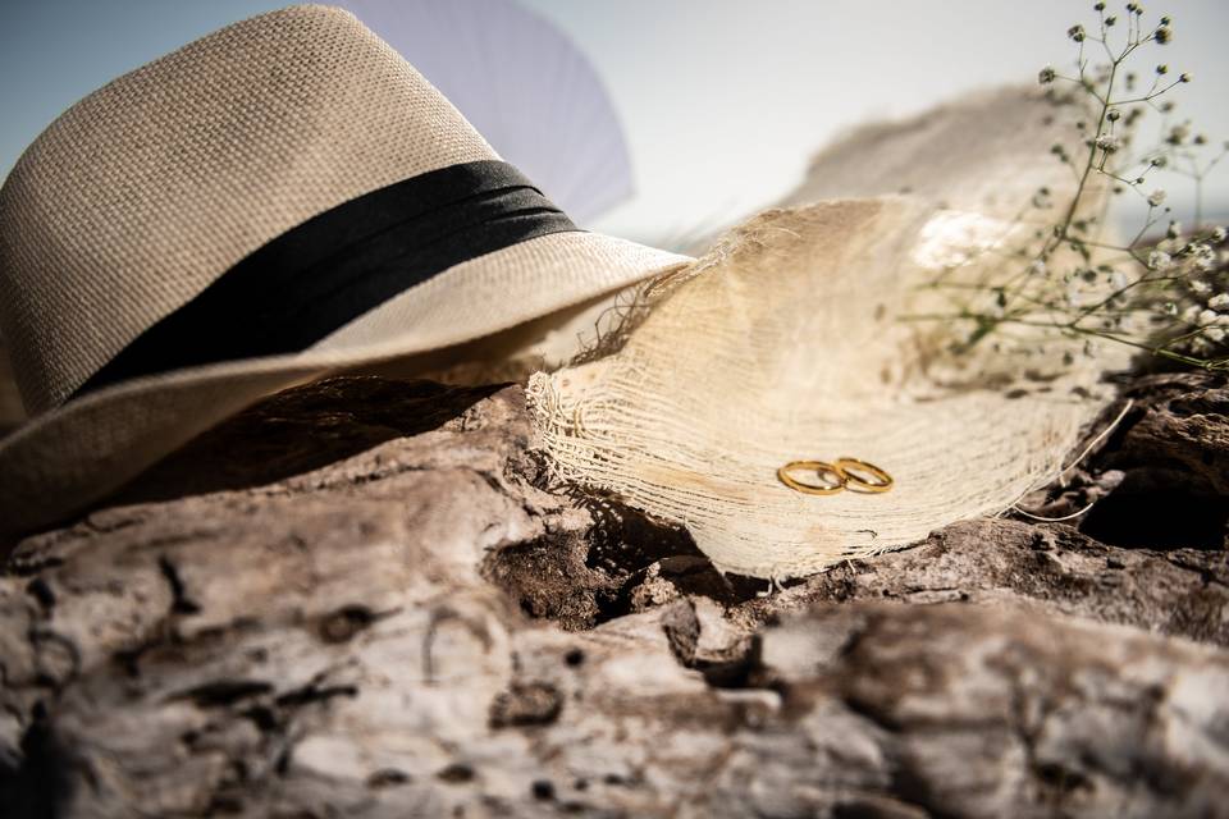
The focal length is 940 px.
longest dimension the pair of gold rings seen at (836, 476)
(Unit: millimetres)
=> 37 millimetres
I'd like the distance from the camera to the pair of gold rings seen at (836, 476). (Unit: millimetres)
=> 294 millimetres
